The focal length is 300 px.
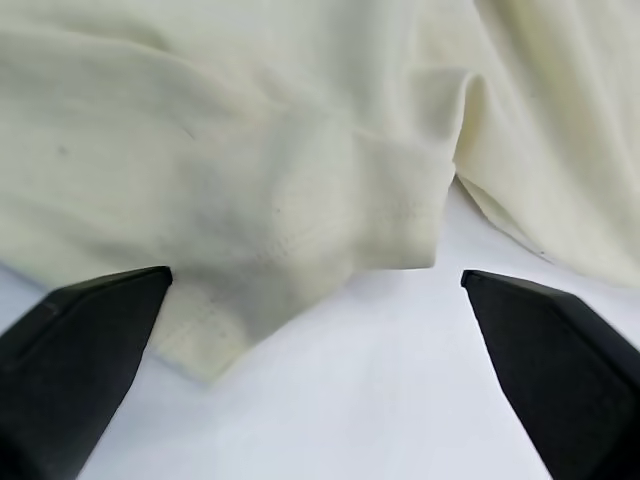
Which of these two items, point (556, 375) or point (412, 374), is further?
point (412, 374)

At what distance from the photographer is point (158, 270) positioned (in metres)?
0.088

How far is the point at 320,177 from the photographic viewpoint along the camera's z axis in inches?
3.88

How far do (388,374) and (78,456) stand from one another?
0.103 m

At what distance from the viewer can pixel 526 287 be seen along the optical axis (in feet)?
0.236

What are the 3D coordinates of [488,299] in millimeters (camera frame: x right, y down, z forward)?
(48, 12, 86)

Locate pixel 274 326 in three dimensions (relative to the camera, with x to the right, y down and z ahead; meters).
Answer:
(-0.015, 0.023, 0.102)

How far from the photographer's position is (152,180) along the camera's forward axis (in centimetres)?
9.4

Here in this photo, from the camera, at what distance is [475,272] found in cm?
9.1

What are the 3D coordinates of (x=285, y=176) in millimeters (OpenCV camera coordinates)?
(-11, -26, 95)

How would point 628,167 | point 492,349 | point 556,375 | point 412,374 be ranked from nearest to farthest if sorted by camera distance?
point 556,375 < point 492,349 < point 412,374 < point 628,167

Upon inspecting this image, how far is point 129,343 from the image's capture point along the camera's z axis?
3.12 inches

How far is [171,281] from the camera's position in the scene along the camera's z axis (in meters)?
0.092

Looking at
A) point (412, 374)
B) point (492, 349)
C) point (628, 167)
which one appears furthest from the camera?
point (628, 167)

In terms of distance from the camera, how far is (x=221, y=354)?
0.335ft

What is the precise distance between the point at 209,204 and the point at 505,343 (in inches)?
3.64

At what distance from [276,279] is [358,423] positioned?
0.073 metres

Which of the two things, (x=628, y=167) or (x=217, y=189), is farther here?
(x=628, y=167)

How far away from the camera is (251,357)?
10.3 cm

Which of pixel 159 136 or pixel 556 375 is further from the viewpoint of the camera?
pixel 159 136

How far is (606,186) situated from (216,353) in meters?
0.220

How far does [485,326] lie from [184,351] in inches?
3.65

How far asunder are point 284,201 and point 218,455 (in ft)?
0.289
